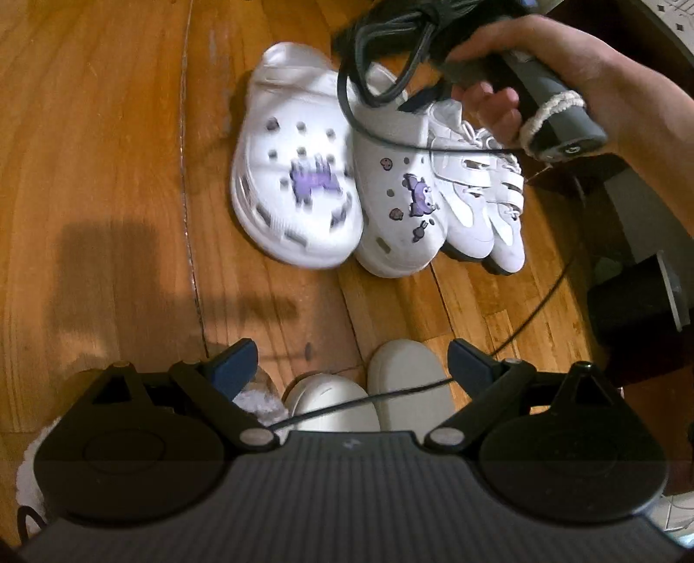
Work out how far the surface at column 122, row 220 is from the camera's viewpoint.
about 21.9 cm
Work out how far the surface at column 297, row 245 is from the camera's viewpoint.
about 25.6 cm
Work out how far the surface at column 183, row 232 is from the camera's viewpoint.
about 24.9 cm
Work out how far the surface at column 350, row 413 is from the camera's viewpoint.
about 25.3 cm
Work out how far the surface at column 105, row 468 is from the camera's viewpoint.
about 4.2 cm
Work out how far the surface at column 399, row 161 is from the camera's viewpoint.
about 28.1 cm
